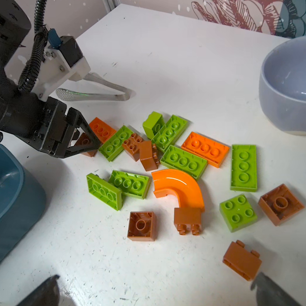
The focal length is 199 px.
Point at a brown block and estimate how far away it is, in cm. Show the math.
Pixel: (241, 259)
Endpoints: (235, 271), (248, 251)
Size in the image = √((248 - 235)² + (271 - 251)²) = 24 px
Real size ≈ 2.3 cm
Depth = focal length · real size / size in the image = 199 · 2.3 / 24 = 19.1 cm
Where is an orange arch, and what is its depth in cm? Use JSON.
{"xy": [179, 185], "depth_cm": 27.6}
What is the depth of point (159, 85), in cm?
40.3
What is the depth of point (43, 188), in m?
0.349
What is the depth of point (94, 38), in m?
0.572
